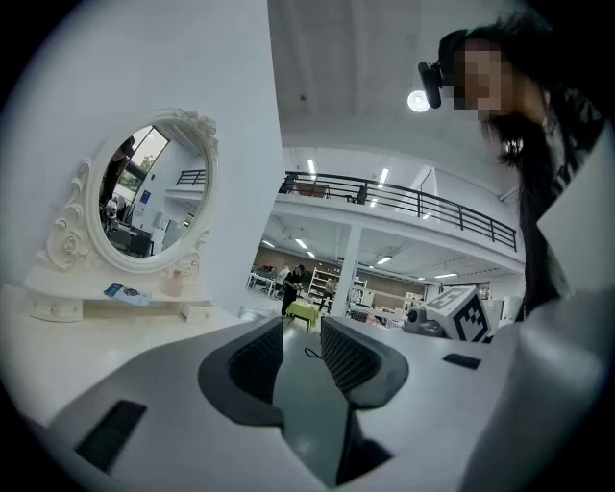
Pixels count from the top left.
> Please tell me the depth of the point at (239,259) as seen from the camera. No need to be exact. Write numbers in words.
Three feet.
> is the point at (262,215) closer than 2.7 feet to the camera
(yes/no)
No.
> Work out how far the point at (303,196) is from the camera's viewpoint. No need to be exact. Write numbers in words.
Eleven feet.
